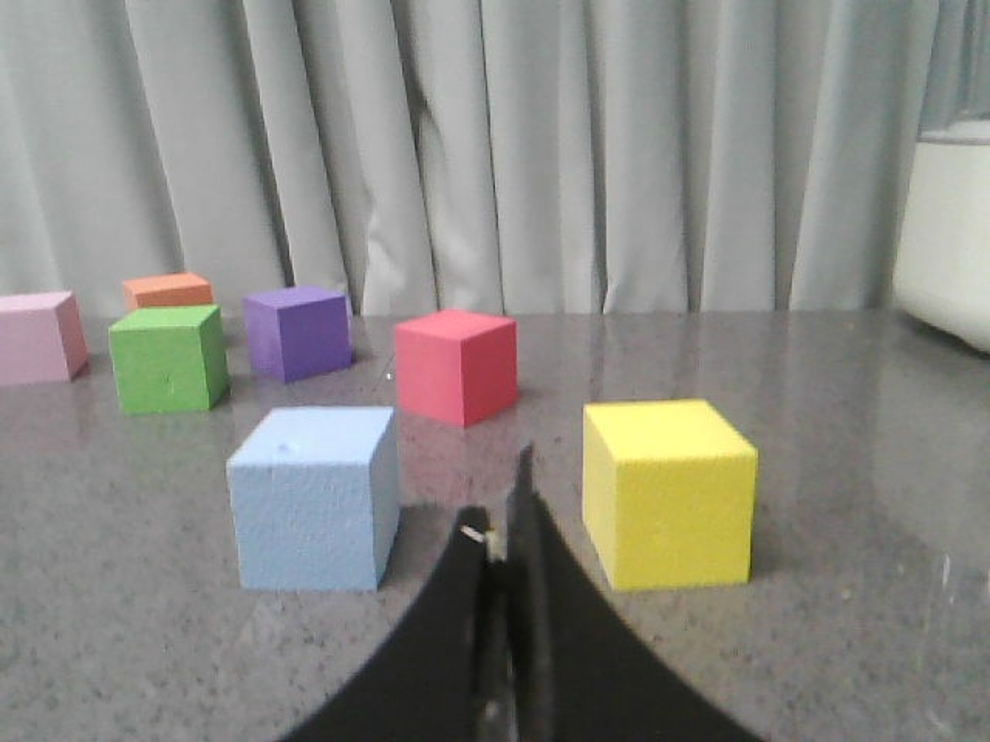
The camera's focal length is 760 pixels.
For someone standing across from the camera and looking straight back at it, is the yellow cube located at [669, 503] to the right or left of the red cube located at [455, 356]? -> left
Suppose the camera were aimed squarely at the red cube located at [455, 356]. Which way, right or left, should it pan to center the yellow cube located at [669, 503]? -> right
